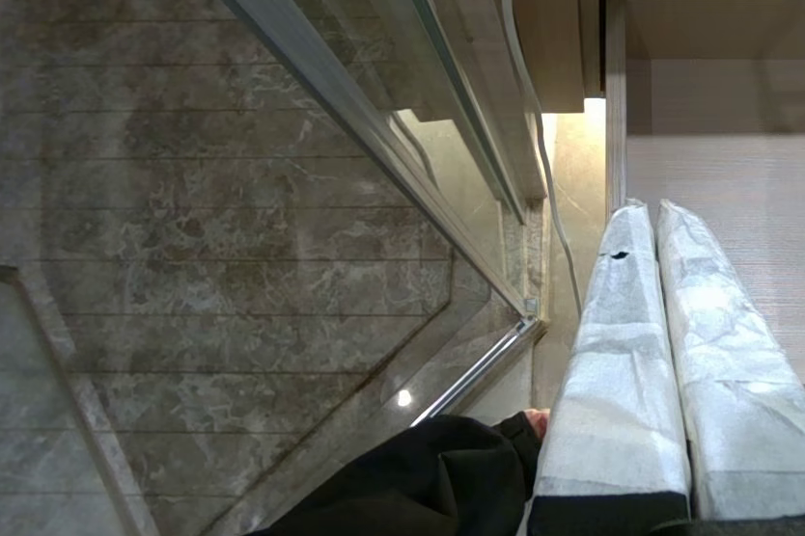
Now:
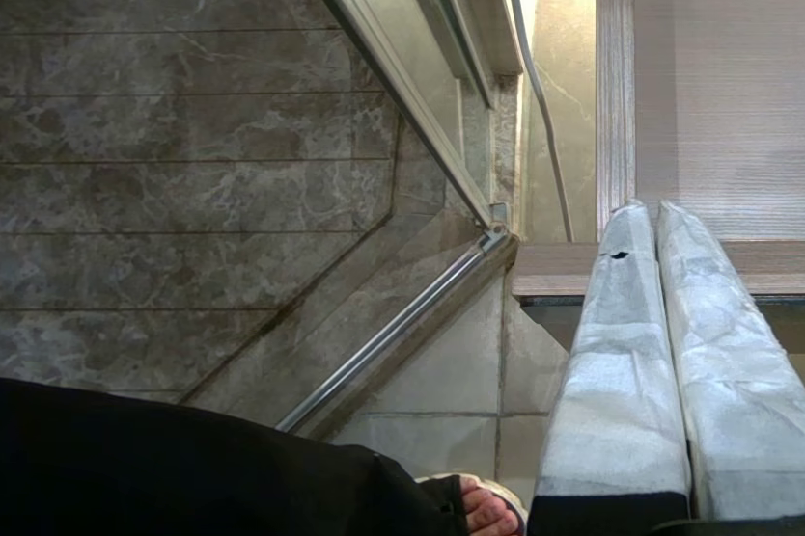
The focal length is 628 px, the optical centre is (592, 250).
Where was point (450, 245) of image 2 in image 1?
[495, 328]
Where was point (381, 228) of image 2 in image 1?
[442, 312]
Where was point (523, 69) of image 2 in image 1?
[546, 192]
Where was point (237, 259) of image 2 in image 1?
[338, 336]
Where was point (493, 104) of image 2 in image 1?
[525, 221]
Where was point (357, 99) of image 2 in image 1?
[422, 212]
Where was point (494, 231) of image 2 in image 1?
[528, 319]
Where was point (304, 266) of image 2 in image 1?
[387, 341]
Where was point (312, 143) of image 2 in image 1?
[389, 246]
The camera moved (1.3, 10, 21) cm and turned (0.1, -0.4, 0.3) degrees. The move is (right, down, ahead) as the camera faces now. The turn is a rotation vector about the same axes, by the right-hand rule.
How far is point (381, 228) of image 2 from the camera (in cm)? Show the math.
Match in image 1: (442, 312)
Lens distortion: small
Without the rotation = (442, 312) rotated by (-0.1, 0.4, -0.3) degrees = (447, 314)
Shift in y = 314 - 228 = 86 px
Pixels from centre = 314 - 250 = 64 px
Depth = (focal length · move down - pixels from centre · move ahead) / shift = (628 · 10 - 64 · 21) / 86 = (6280 - 1344) / 86 = 4936 / 86 = 57.4 cm
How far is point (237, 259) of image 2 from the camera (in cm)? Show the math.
Match in image 1: (338, 336)
Lens distortion: small
Without the rotation = (338, 336) rotated by (-0.1, 0.4, -0.3) degrees = (343, 338)
Shift in x = 343 - 237 = 106 px
Pixels from centre = 343 - 592 = -249 px
Depth = (focal length · move right - pixels from centre · move ahead) / shift = (628 · 1.3 - (-249) · 21) / 106 = (816.4 - (-5229)) / 106 = 6045.4 / 106 = 57.0 cm
